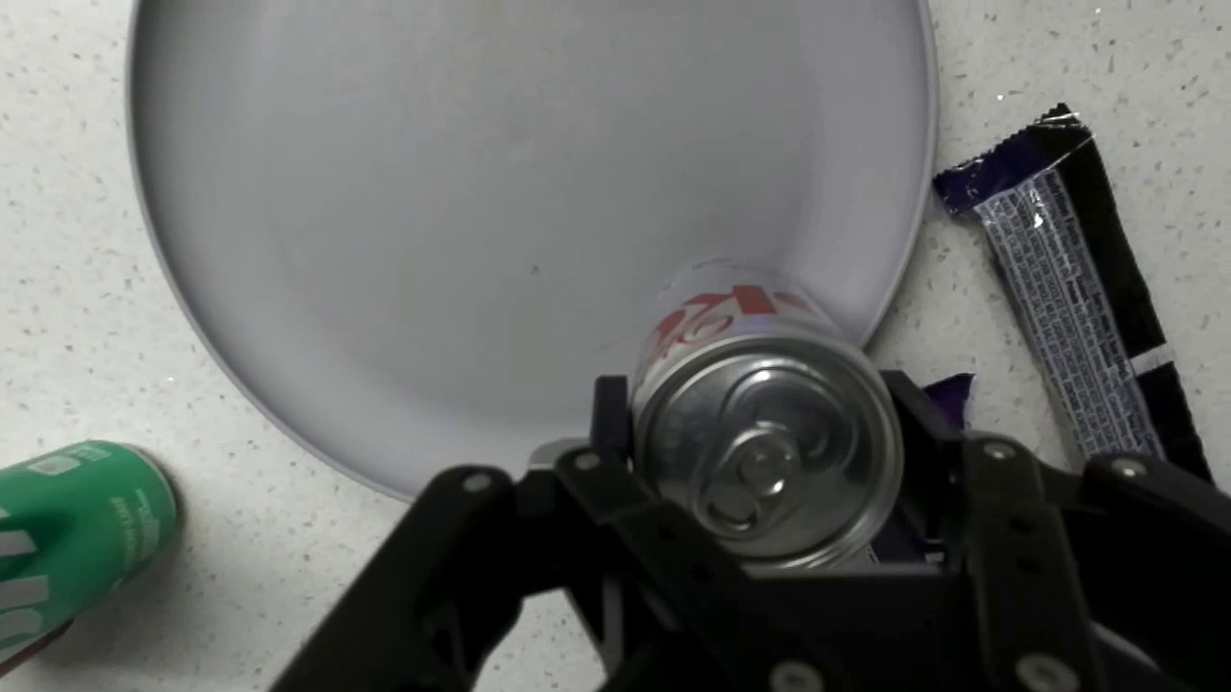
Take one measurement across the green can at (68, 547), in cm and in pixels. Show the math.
True span ≈ 5.3 cm
Edge pixels: (16, 464), (100, 598)
Span in pixels = √((100 − 16)² + (598 − 464)²) = 158 px
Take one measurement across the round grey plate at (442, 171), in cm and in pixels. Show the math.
True span ≈ 25.5 cm
Edge pixels: (158, 248), (910, 248)
Span in pixels = 910 − 158 = 752 px
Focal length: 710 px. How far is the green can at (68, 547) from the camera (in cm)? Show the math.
Distance = focal length × true span / span in pixels = 710 × 5.3 / 158 = 23.8 cm
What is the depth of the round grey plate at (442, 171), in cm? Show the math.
Distance = focal length × true span / span in pixels = 710 × 25.5 / 752 = 24.1 cm
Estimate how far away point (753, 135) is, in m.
0.232
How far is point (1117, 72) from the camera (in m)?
0.223
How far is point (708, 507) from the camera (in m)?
0.143
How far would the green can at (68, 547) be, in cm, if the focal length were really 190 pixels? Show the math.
Distance = focal length × true span / span in pixels = 190 × 5.3 / 158 = 6.4 cm
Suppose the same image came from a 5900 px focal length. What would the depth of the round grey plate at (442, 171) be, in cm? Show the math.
Distance = focal length × true span / span in pixels = 5900 × 25.5 / 752 = 200.1 cm
